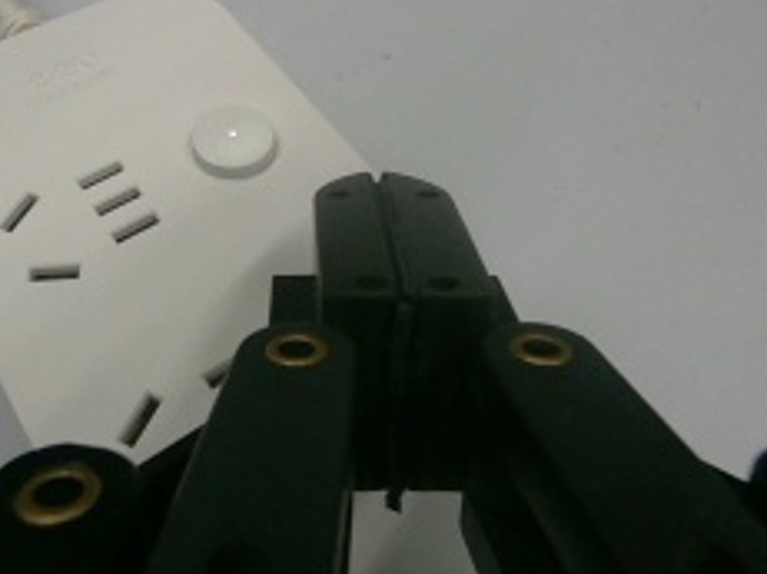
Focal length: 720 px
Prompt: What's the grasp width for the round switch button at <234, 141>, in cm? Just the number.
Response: 1.5

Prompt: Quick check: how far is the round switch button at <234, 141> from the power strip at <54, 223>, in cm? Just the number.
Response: 3.3

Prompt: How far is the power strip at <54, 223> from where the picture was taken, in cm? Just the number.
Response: 11.7

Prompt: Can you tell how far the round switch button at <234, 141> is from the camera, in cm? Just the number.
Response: 12.5

